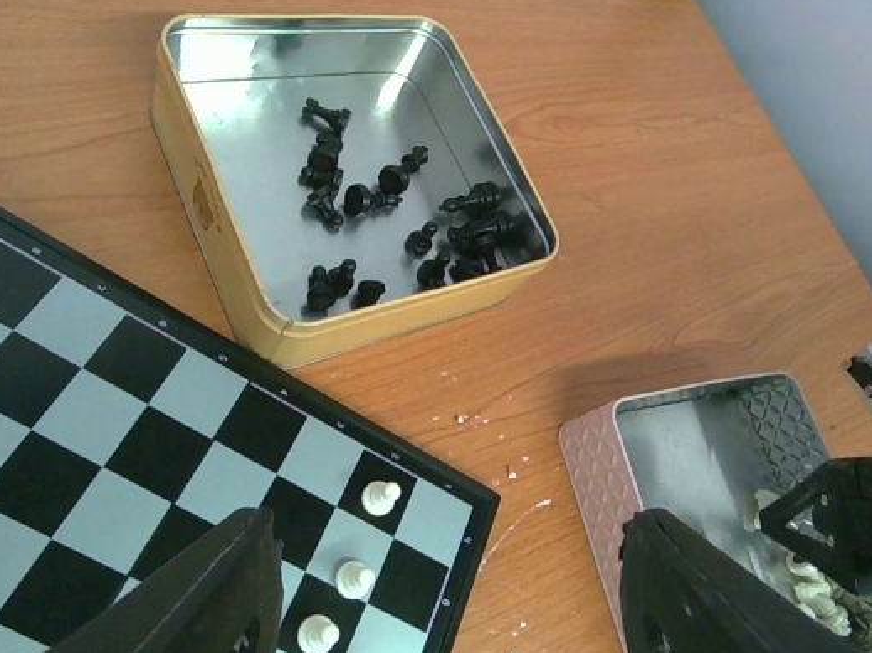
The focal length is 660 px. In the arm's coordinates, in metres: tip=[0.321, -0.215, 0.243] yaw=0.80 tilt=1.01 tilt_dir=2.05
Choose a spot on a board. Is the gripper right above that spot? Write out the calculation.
Board: pixel (91, 428)
Where the gripper would land: (210, 630)
Error right in the picture ≈ -0.064 m
Error up in the picture ≈ 0.074 m
Picture right, in the arm's axes = (cos(yaw), sin(yaw)) = (cos(0.80), sin(0.80)) = (0.697, 0.717)
Picture up, in the arm's axes = (-sin(yaw), cos(yaw)) = (-0.717, 0.697)
Move = error right × picture right + error up × picture up = -0.064 × (0.697, 0.717) + 0.074 × (-0.717, 0.697) = (-0.098, 0.006) m
Target = tip + move = (0.321, -0.215) + (-0.098, 0.006) = (0.223, -0.209) m
Length of the move = √((-0.098)² + 0.006²) = 0.098 m
Lined up (within 0.02 m)? 0.098 ≥ 0.02, so no
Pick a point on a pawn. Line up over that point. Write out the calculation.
Pawn: pixel (320, 633)
Where the gripper would land: (210, 630)
Error right in the picture ≈ 0.041 m
Error up in the picture ≈ -0.001 m
Picture right, in the arm's axes = (cos(yaw), sin(yaw)) = (cos(0.80), sin(0.80)) = (0.697, 0.717)
Picture up, in the arm's axes = (-sin(yaw), cos(yaw)) = (-0.717, 0.697)
Move = error right × picture right + error up × picture up = 0.041 × (0.697, 0.717) + (-0.001) × (-0.717, 0.697) = (0.029, 0.029) m
Target = tip + move = (0.321, -0.215) + (0.029, 0.029) = (0.350, -0.186) m
Length of the move = √(0.029² + 0.029²) = 0.041 m
Lined up already (within 0.02 m)? 0.041 ≥ 0.02, so no
